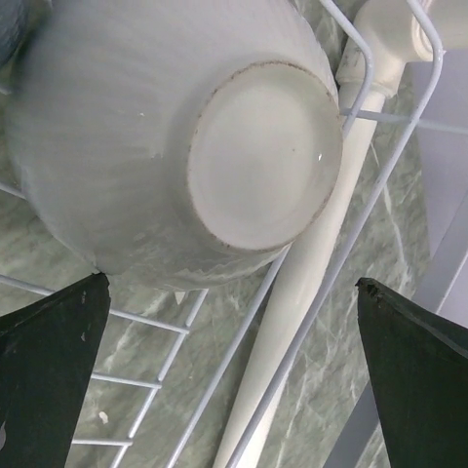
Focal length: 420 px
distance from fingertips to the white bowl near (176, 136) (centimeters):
7
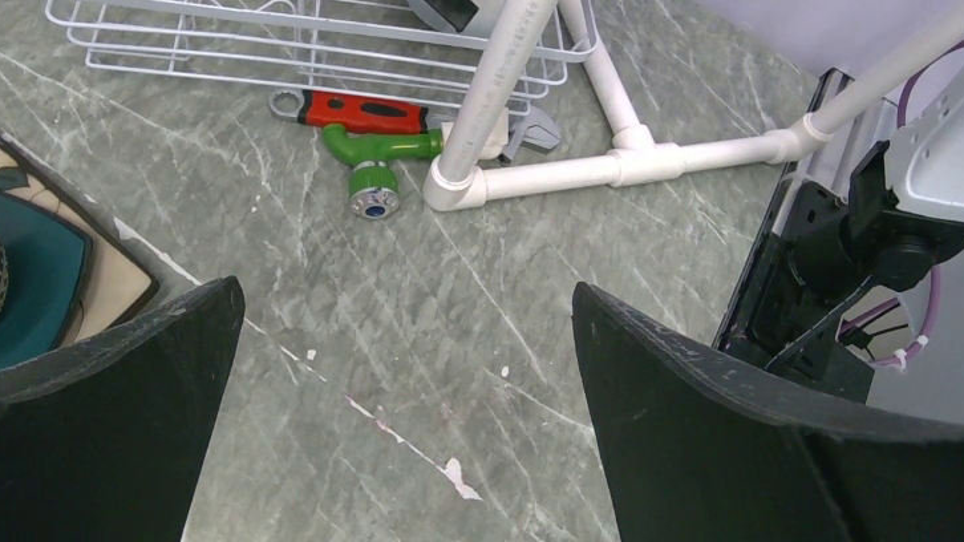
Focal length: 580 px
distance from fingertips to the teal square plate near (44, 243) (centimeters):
33
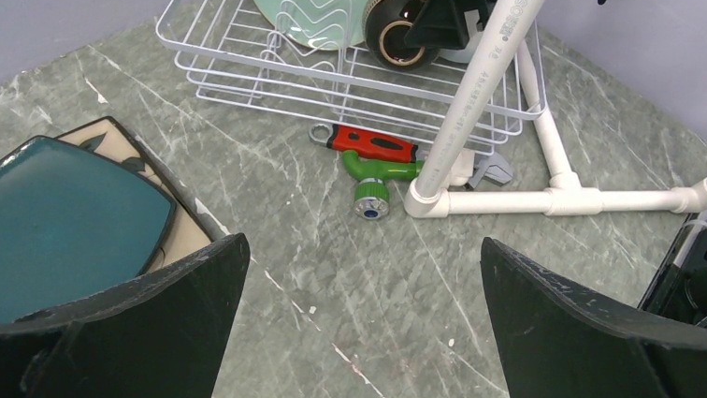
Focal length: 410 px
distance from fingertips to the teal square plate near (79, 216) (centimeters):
36
